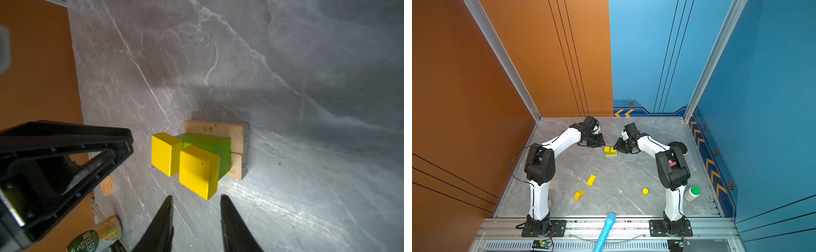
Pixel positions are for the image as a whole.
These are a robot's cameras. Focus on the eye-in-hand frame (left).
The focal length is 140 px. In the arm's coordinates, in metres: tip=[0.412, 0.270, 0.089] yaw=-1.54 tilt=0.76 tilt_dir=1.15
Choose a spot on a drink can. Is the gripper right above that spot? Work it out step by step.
Drink can: pixel (98, 235)
Spot straight below the gripper: (208, 192)
Gap right in the image ≈ -0.346 m
Gap up in the image ≈ -0.269 m
Image right, in the arm's axes = (cos(yaw), sin(yaw)) = (cos(-1.54), sin(-1.54)) = (0.031, -1.000)
Image up, in the arm's axes = (-sin(yaw), cos(yaw)) = (1.000, 0.031)
Move = gap right × image right + gap up × image up = -0.346 × (0.031, -1.000) + (-0.269) × (1.000, 0.031) = (-0.280, 0.338) m
New position = tip + move = (0.412, 0.270) + (-0.280, 0.338) = (0.132, 0.608) m
Distance to move = √((-0.280)² + 0.338²) = 0.439 m
Lined up (within 0.02 m)? 0.439 ≥ 0.02, so no
